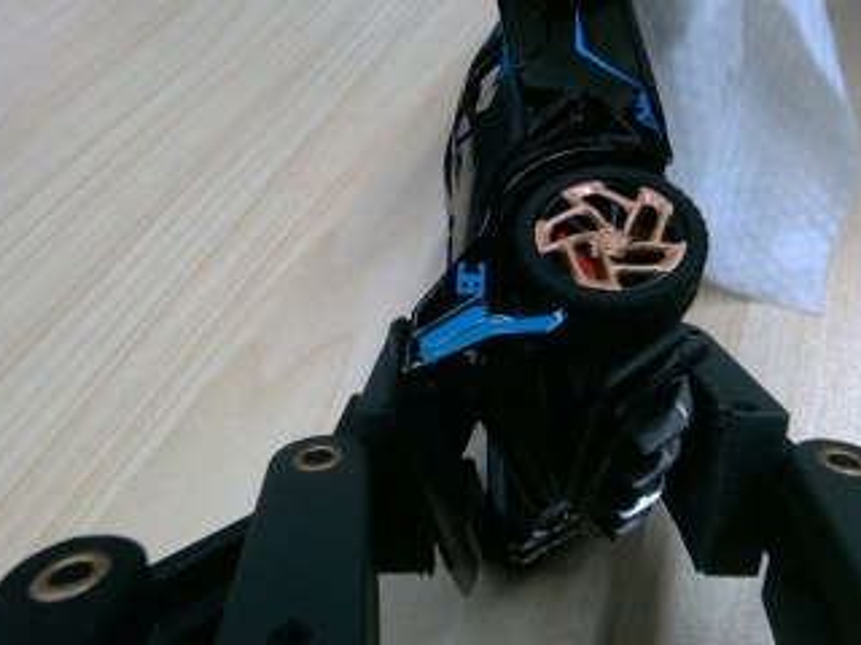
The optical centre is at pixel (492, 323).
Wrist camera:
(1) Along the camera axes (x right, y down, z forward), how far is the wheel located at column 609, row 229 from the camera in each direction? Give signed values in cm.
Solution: 1.5, -1.2, 7.4
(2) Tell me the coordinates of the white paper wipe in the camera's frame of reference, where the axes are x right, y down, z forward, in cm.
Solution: 6.8, -4.3, 15.2
